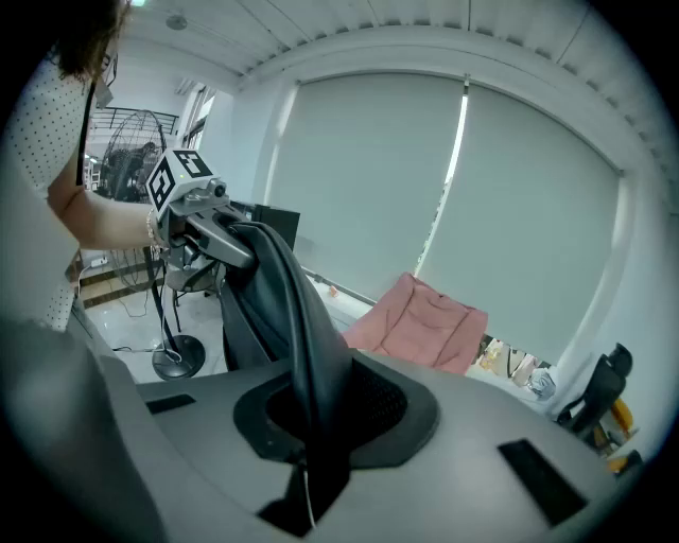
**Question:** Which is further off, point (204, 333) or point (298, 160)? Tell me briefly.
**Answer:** Point (298, 160).

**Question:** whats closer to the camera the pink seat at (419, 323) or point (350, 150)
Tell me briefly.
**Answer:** Closer: the pink seat at (419, 323)

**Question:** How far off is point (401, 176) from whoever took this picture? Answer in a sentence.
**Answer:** It's 42.0 inches away.

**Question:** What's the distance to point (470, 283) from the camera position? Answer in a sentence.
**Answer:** It's roughly 40.1 inches from the lens.

